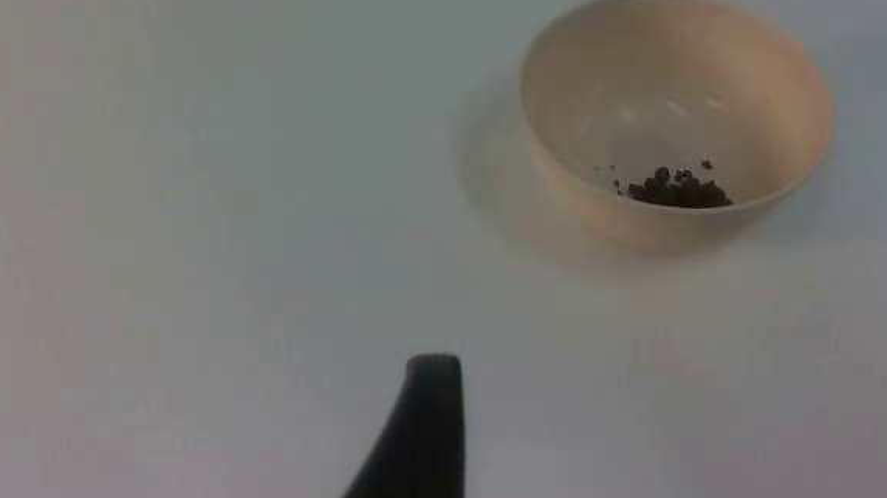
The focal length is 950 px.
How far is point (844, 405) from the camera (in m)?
0.42
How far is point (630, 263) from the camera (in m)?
0.47
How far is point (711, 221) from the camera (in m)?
0.41
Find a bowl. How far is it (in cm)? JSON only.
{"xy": [640, 82], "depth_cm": 52.4}
